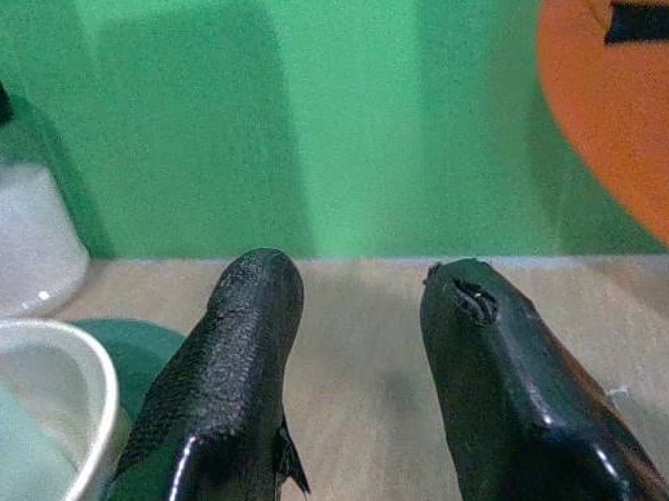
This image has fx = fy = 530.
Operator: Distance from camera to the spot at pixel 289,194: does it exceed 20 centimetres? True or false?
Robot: true
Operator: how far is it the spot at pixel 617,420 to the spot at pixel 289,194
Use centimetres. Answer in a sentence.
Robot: That's roughly 31.6 centimetres.
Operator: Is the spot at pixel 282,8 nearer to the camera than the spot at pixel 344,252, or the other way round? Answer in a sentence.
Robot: That would be the spot at pixel 282,8.
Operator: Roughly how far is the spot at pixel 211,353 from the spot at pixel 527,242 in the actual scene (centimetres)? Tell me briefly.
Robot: About 31.6 centimetres apart.
